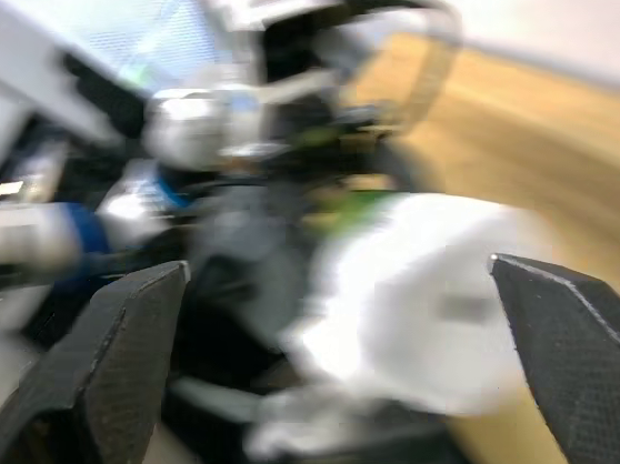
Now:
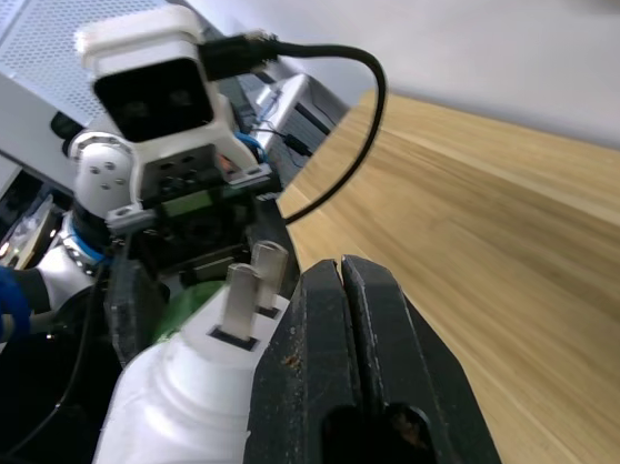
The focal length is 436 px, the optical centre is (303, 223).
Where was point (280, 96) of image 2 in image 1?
hidden
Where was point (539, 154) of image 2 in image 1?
[568, 101]
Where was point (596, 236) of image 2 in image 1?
out of view
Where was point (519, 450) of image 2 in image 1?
hidden
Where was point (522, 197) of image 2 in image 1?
[551, 142]
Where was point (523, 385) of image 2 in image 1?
hidden
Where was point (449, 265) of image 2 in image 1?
hidden
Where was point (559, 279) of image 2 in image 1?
[583, 218]
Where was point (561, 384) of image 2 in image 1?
hidden
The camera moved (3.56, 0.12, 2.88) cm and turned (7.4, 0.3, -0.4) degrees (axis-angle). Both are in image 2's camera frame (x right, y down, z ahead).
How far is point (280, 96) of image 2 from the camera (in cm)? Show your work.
In image 1: hidden, so can't triangulate
Depth by eye: about 96.5 cm
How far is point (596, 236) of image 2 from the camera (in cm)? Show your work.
In image 1: out of view, so can't triangulate
Depth by eye: about 30.3 cm
